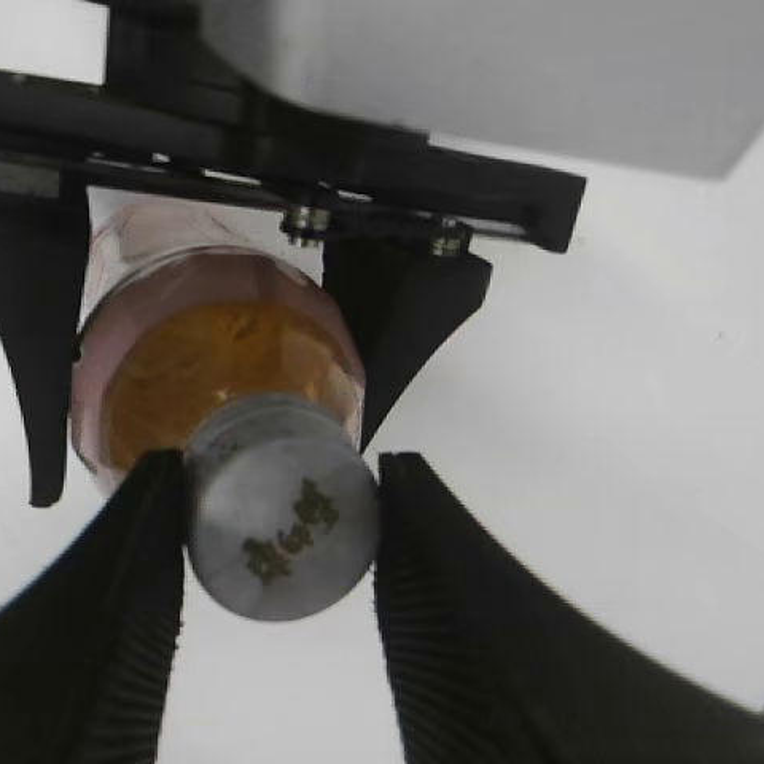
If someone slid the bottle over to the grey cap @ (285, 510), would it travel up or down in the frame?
down
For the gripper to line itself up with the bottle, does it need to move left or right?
left
